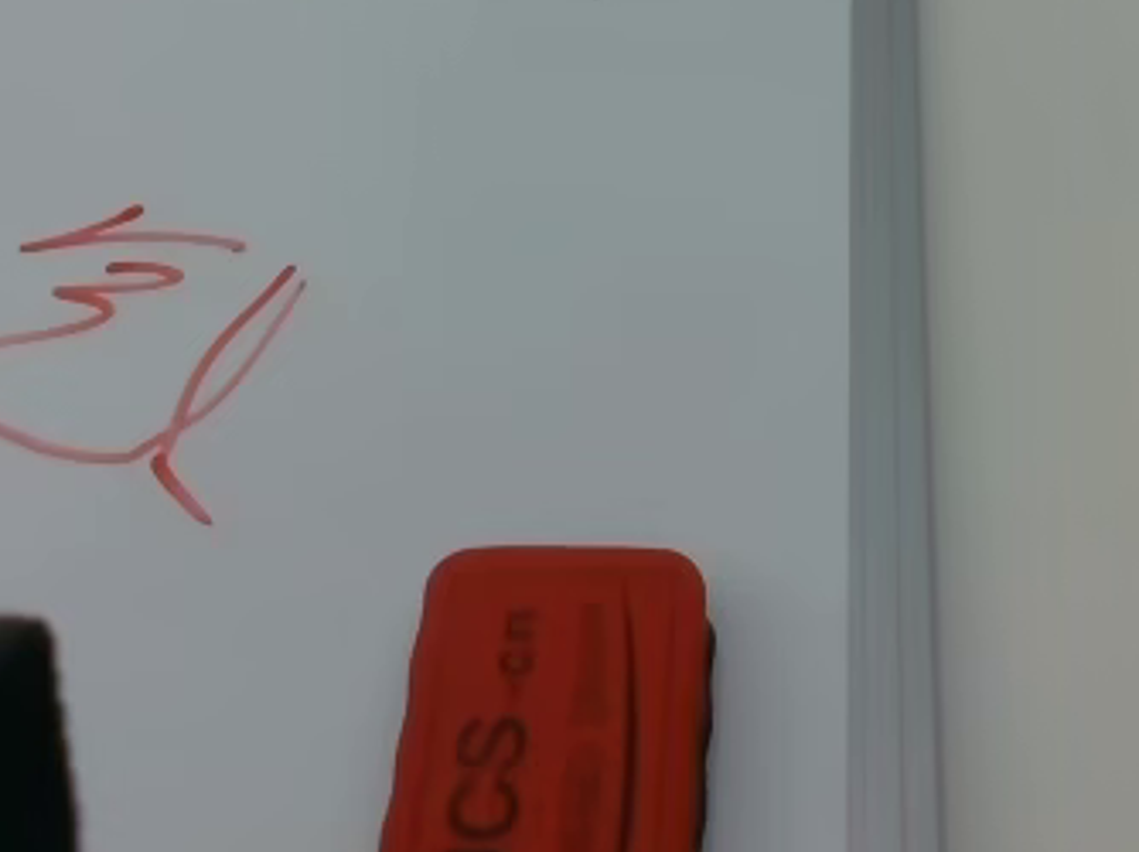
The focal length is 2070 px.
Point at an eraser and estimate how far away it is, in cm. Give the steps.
Position in the image: (533, 761)
Edge pixels: (396, 760), (703, 775)
Size in the image = √((703 − 396)² + (775 − 760)²) = 307 px
Actual size ≈ 5.7 cm
Depth = focal length × actual size ÷ size in the image = 2070 × 5.7 ÷ 307 = 38.4 cm
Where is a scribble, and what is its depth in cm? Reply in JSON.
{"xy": [158, 454], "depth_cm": 47.0}
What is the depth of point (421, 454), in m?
0.47
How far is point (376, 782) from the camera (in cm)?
40.8
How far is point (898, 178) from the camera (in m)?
0.52
